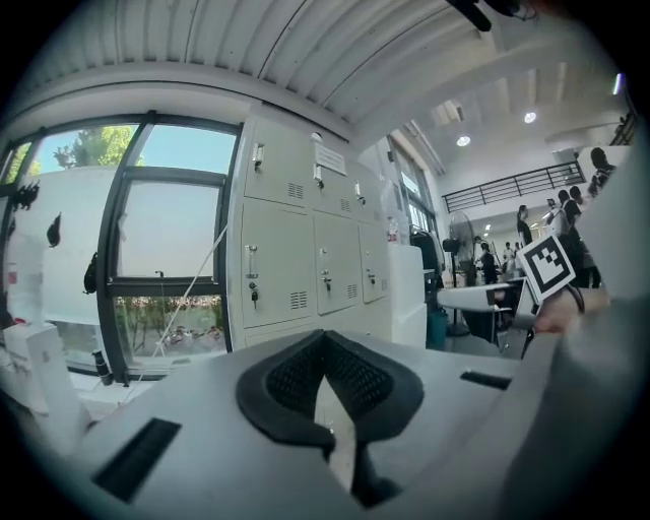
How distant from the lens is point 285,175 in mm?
597

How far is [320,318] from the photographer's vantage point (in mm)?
610

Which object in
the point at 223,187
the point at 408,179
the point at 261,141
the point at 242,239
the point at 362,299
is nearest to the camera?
the point at 242,239

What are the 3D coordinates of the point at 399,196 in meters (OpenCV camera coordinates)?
(1.267, -1.017, 2.354)

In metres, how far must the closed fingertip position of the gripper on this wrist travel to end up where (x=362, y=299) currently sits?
0.712

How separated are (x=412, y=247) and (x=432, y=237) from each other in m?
1.539

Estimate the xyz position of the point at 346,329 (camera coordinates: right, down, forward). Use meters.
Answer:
(0.105, 0.351, 0.687)

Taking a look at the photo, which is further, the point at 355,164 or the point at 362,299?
the point at 355,164

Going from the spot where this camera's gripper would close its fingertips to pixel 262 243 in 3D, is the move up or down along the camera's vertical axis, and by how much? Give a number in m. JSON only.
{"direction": "up", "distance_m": 0.099}

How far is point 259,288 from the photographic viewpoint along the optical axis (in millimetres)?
484

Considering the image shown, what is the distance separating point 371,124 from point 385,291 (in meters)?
1.841

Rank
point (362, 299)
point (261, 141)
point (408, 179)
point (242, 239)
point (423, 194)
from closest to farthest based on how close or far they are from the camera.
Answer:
point (242, 239) → point (261, 141) → point (362, 299) → point (408, 179) → point (423, 194)

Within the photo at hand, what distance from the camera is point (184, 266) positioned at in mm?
850

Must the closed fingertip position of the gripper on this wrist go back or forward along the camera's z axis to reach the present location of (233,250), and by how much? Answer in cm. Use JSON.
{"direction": "forward", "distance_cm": 34.0}

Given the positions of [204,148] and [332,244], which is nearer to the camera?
[332,244]

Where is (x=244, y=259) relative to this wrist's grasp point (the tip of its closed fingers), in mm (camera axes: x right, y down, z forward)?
(-272, -43, 357)

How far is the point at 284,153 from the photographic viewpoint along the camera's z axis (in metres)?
0.604

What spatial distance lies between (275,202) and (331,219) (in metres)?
0.275

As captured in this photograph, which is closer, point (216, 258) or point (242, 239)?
point (242, 239)

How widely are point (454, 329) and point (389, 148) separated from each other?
319.3cm

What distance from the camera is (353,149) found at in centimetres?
174.4

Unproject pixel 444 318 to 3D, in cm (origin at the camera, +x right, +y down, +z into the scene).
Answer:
(124.5, 65.0, 129.7)

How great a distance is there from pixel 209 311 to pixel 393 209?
5.477 feet

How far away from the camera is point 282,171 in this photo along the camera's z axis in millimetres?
590

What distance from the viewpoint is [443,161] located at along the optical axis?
4.456 m

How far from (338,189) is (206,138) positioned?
4.530 ft

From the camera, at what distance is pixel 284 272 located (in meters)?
0.547
